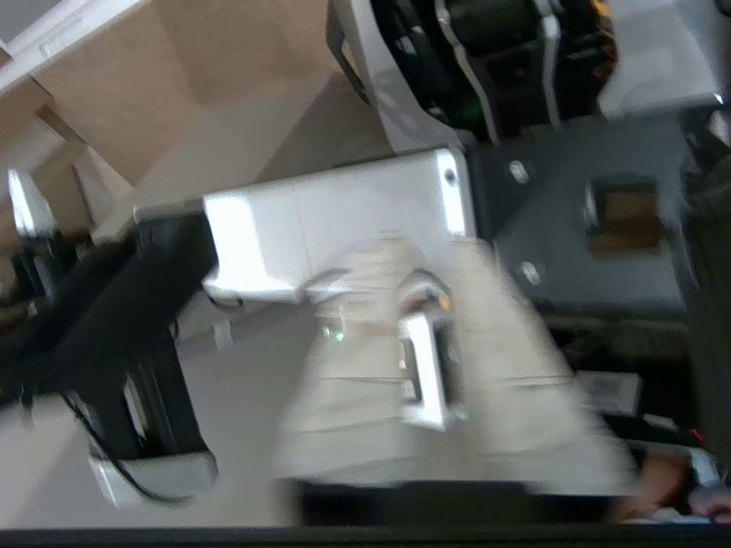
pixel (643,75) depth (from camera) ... 0.625 m
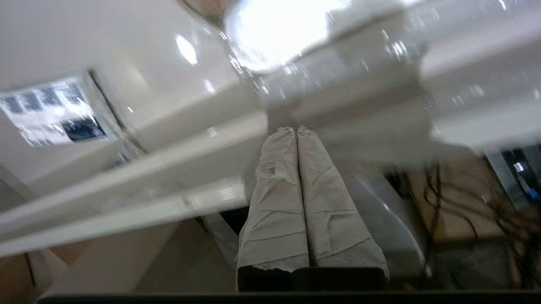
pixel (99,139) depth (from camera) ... 0.448 m
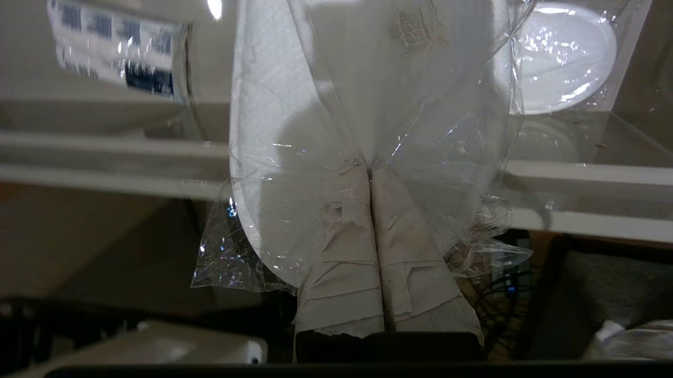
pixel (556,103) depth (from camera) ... 0.381 m
